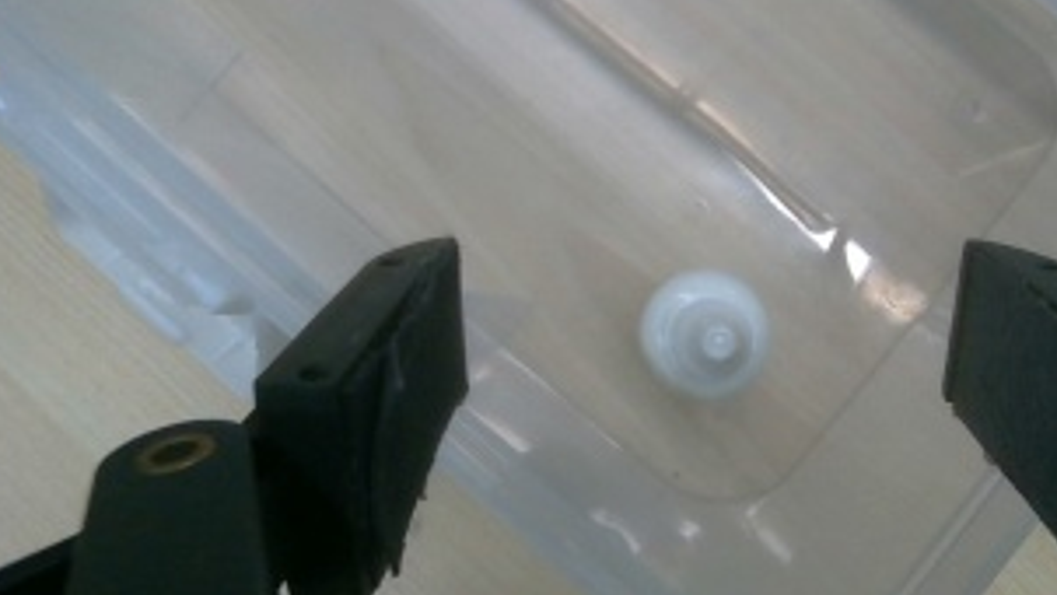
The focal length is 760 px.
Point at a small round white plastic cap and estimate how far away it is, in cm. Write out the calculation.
Position in the image: (705, 330)
Edges: (642, 334), (768, 334)
Size in pixels = 768 - 642 = 126 px
Real size ≈ 3.8 cm
Distance = focal length × real size / size in pixels = 760 × 3.8 / 126 = 22.9 cm
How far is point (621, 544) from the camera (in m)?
0.226
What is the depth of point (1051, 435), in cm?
8.2
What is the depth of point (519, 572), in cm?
22.5
